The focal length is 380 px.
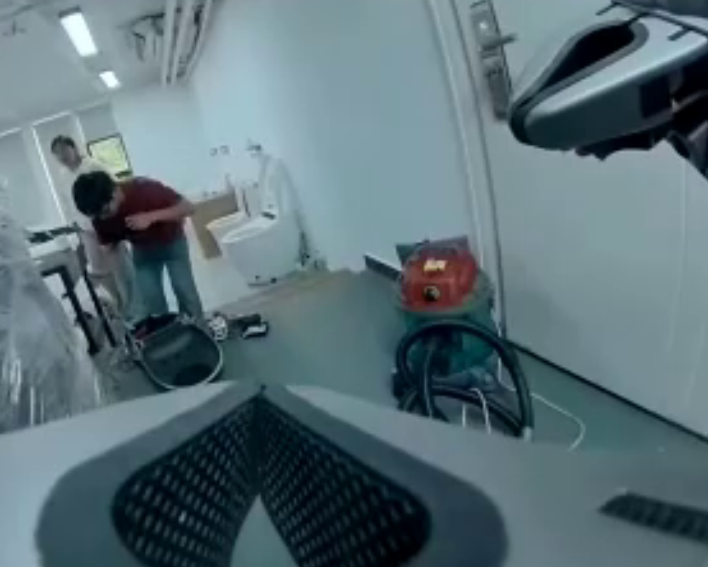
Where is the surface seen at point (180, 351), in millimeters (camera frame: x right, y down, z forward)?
(-796, 344, 1702)

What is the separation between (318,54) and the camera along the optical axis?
1809 millimetres

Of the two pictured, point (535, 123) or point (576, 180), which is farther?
point (576, 180)

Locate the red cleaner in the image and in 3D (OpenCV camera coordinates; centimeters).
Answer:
[440, 277], at (26.5, -1.6, 120.7)

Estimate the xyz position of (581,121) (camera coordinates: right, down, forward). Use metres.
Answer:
(0.116, -0.074, 0.175)

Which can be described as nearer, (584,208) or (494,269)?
(584,208)

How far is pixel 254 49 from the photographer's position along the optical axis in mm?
2514

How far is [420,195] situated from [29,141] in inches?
215.99

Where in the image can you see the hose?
(463, 381)

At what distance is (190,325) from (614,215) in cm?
172.8

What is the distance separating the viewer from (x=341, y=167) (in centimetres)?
217.1

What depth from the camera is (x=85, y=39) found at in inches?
94.25

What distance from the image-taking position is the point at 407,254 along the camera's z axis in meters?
1.476

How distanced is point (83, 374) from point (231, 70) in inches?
134.43

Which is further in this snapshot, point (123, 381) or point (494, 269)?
point (123, 381)

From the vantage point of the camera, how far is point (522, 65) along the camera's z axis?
3.030 ft

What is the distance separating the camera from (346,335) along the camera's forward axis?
178.7 cm

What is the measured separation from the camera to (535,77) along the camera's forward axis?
199mm

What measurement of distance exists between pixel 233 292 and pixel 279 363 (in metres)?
1.890
